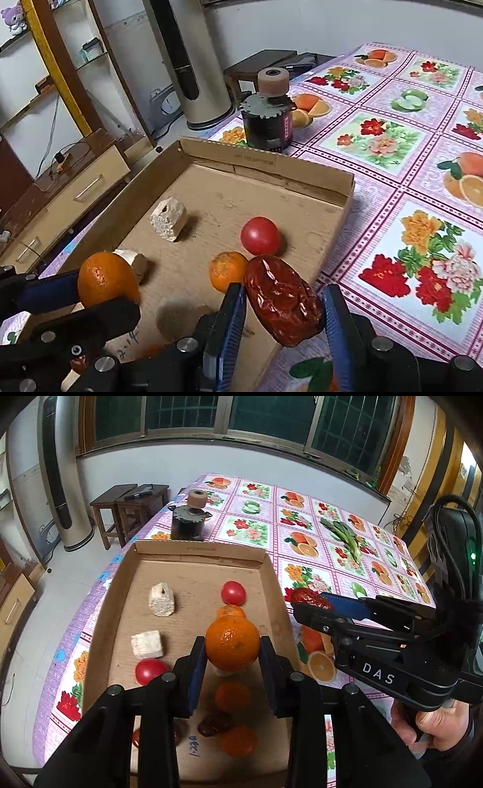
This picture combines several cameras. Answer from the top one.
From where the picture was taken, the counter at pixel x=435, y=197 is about 22.1 cm away.
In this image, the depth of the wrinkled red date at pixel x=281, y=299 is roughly 10.4 cm.
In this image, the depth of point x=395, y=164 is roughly 26.4 cm.
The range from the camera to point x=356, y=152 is 29.1 cm.
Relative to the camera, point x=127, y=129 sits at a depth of 200.2 cm.
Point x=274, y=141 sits 31.1 cm from the camera.
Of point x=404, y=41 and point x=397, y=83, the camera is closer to point x=397, y=83.
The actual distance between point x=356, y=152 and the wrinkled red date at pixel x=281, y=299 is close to 23.5 cm.
